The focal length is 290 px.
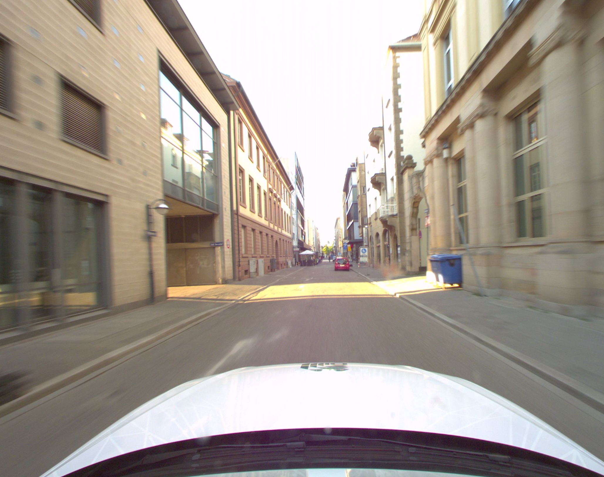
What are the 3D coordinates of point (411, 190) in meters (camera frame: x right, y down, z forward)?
(7.07, -3.04, 18.08)

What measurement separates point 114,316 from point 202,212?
916cm

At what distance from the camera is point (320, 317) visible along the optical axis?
711 cm

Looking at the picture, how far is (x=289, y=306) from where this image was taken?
9.10 meters

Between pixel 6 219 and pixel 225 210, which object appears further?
pixel 225 210

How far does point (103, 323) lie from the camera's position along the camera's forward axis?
7407mm

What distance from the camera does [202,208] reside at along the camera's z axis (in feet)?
50.7

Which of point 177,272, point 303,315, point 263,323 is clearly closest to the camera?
point 263,323

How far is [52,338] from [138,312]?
8.95ft

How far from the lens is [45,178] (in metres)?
6.85

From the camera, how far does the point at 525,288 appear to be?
726cm

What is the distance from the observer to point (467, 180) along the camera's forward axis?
32.2ft

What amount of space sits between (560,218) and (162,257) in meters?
12.1

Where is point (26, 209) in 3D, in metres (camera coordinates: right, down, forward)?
(-7.34, -0.74, 8.21)

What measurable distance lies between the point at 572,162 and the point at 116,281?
11856 millimetres

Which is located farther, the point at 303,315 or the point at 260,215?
the point at 260,215

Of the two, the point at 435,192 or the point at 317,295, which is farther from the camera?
the point at 435,192

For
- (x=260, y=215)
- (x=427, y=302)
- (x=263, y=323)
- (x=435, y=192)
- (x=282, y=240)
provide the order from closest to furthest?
1. (x=263, y=323)
2. (x=427, y=302)
3. (x=435, y=192)
4. (x=260, y=215)
5. (x=282, y=240)

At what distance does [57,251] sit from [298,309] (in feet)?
19.8

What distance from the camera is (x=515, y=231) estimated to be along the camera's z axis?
27.0 feet

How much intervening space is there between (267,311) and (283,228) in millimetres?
31794

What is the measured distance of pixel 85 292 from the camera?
8.80m

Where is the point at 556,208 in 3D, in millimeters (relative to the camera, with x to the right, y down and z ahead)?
(5550, -641, 5881)
